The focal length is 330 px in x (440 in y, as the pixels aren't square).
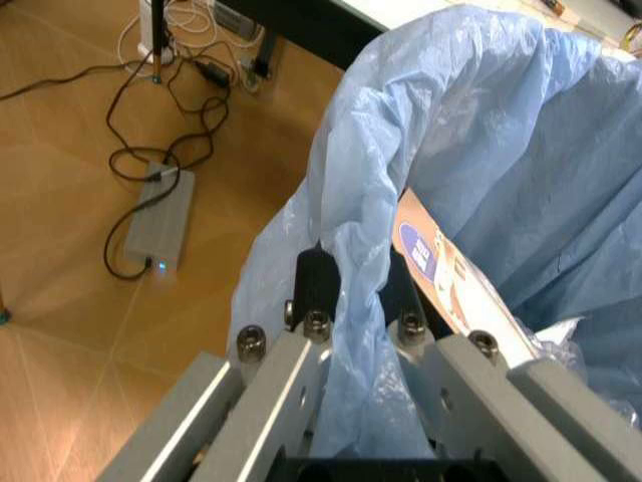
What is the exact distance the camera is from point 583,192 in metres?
0.170

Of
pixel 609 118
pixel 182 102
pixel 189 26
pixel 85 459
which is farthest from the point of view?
pixel 189 26

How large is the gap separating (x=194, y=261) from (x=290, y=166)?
1.578 ft

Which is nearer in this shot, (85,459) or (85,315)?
(85,459)

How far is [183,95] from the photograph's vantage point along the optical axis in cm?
122.4

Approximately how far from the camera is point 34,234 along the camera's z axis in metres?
0.830

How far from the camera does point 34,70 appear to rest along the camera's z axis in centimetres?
103.9

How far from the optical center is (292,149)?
51.59 inches

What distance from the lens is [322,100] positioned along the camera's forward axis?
4.993 feet

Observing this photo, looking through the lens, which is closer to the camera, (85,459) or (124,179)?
(85,459)

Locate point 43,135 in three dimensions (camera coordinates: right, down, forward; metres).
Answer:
(-0.814, -0.236, 0.955)

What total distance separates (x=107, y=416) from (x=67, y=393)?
9.4 centimetres

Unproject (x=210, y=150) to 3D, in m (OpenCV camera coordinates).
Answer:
(-0.388, -0.244, 1.156)

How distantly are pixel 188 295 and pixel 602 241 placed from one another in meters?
0.903

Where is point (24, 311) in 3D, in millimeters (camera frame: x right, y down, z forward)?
(-684, 122, 751)

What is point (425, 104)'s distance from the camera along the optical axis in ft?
0.368

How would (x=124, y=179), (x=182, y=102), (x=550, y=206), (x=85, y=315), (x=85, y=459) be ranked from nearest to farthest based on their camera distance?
1. (x=550, y=206)
2. (x=85, y=459)
3. (x=85, y=315)
4. (x=124, y=179)
5. (x=182, y=102)

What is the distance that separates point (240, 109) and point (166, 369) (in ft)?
2.641

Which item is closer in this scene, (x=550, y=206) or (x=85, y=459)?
(x=550, y=206)

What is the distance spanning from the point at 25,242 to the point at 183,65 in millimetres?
738

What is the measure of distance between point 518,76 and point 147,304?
0.913 m

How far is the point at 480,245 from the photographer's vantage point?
0.204 m

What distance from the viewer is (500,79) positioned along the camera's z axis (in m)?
0.142
